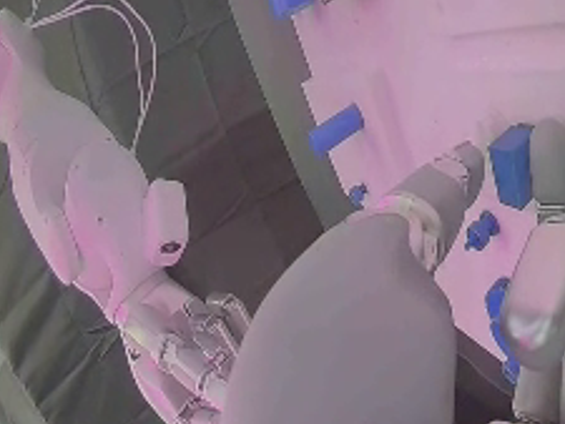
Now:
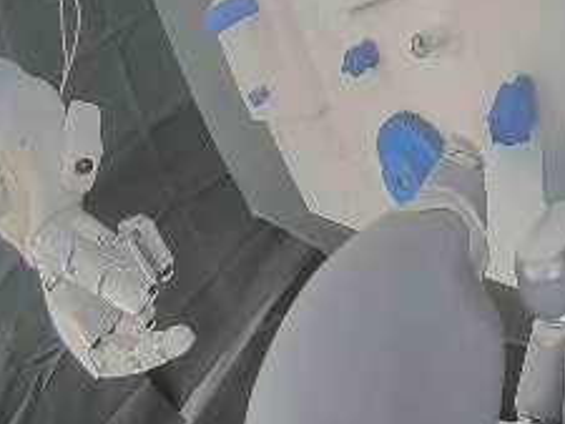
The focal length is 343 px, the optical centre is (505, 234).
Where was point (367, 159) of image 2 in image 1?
[470, 284]
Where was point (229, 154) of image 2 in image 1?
[309, 182]
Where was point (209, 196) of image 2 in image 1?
[280, 196]
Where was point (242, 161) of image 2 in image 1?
[322, 196]
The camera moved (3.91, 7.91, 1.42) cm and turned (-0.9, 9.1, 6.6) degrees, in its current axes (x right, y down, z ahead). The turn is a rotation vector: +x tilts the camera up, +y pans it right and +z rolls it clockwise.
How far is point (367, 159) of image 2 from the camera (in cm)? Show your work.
In image 1: (470, 284)
Lens distortion: too large to triangulate
Depth by eye ≈ 24.8 cm
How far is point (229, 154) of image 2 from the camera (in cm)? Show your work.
In image 1: (309, 182)
Lens distortion: too large to triangulate
Depth by eye ≈ 50.5 cm
